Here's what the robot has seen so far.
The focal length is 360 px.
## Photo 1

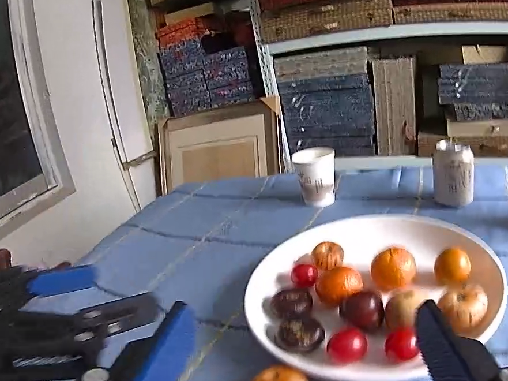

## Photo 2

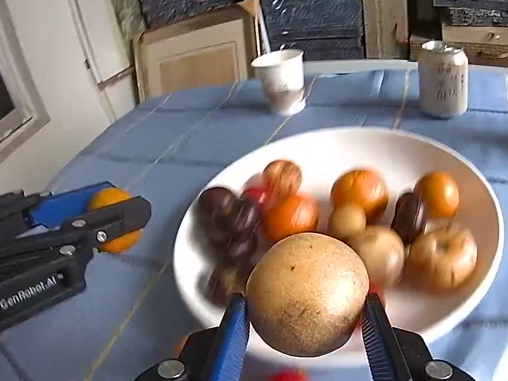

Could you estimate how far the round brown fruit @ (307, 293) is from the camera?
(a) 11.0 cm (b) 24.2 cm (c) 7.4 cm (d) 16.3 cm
(a)
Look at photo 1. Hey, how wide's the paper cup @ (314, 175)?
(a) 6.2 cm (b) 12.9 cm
(a)
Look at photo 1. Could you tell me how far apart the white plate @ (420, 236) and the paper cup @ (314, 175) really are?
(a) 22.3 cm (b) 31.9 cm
(a)
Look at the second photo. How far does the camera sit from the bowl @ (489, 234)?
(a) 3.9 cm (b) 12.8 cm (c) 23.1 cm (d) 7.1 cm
(c)
